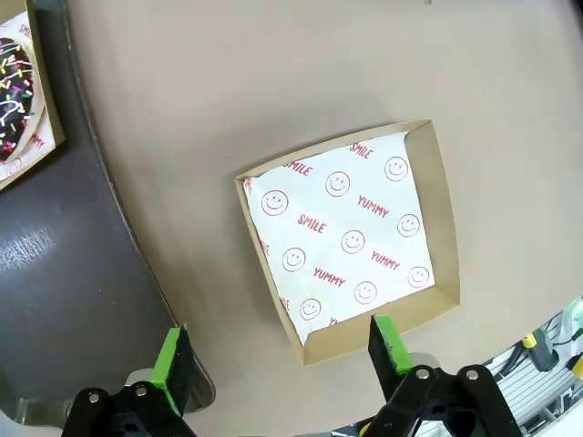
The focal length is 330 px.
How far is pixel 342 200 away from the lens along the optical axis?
0.228 meters

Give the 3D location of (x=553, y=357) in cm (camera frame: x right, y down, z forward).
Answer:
(54.1, 26.7, 47.0)

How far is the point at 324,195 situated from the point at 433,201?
79 mm

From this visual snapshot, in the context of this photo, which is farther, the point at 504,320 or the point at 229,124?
the point at 504,320

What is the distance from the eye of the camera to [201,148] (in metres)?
0.213

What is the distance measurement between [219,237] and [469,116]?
21.7 cm

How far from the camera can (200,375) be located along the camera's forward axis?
0.761 feet

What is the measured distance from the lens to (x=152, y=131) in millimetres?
207

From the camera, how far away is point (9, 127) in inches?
6.02

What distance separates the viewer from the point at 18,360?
0.232 m

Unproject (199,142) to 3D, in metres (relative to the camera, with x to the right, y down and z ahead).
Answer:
(-0.058, -0.056, 0.212)

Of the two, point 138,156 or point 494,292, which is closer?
point 138,156

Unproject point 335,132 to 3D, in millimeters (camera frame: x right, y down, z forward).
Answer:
(35, -64, 221)

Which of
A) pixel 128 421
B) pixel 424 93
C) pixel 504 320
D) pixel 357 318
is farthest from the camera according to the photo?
pixel 504 320

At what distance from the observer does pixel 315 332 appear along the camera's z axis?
0.248 m

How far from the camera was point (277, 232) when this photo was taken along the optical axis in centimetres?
22.7

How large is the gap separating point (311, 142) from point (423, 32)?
0.128 m

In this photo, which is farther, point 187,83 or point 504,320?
point 504,320

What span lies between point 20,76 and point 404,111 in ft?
0.882

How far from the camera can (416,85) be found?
218 millimetres

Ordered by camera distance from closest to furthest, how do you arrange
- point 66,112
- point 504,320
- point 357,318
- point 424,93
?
point 66,112 < point 424,93 < point 357,318 < point 504,320

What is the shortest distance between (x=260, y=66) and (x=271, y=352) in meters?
0.217

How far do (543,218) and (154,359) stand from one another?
1.261 ft
